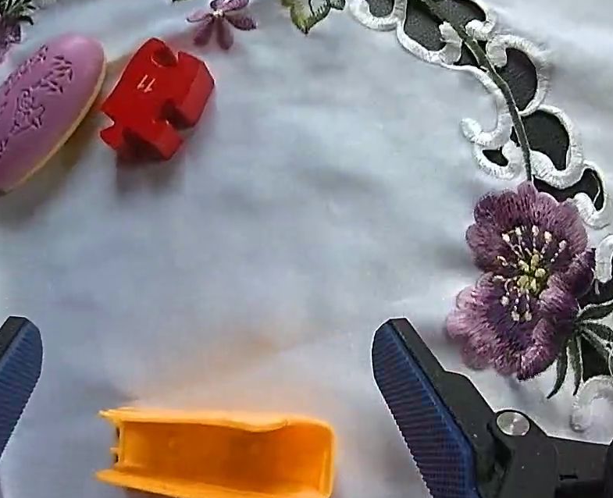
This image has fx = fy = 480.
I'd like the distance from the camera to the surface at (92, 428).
That's 14.8 centimeters.
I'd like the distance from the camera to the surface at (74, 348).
That's 15.6 centimeters.
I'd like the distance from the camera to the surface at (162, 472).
That's 14.0 centimeters.
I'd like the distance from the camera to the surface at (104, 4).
That's 19.3 centimeters.
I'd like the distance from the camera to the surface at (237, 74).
That's 17.5 centimeters.
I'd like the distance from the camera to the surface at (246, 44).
That's 17.7 centimeters.
